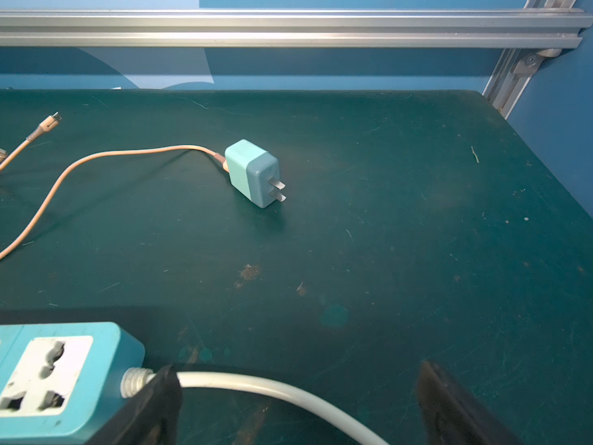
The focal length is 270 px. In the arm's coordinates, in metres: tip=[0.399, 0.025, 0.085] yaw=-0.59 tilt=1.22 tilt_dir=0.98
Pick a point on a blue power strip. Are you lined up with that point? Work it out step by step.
Blue power strip: at (9, 380)
Spot straight below the gripper: (292, 426)
Gap right in the picture ≈ -0.140 m
Gap up in the picture ≈ 0.012 m
Picture right, in the arm's axes = (cos(yaw), sin(yaw)) = (cos(-0.59), sin(-0.59)) = (0.831, -0.556)
Picture up, in the arm's axes = (-sin(yaw), cos(yaw)) = (0.556, 0.831)
Move = gap right × picture right + gap up × picture up = -0.140 × (0.831, -0.556) + 0.012 × (0.556, 0.831) = (-0.110, 0.088) m
New position = tip + move = (0.399, 0.025) + (-0.110, 0.088) = (0.289, 0.113) m
Length of the move = √((-0.110)² + 0.088²) = 0.141 m
Lined up (within 0.02 m)? 0.141 ≥ 0.02, so no
